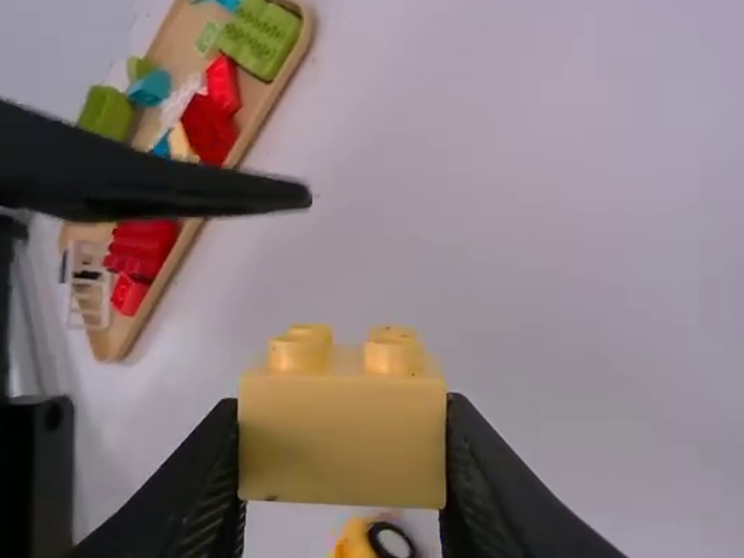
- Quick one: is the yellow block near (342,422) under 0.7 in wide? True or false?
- false
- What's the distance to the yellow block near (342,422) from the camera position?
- It's about 8.5 cm away.
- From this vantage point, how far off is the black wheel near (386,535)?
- Approximately 27.2 cm.
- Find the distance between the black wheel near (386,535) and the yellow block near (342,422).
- roughly 22.5 cm
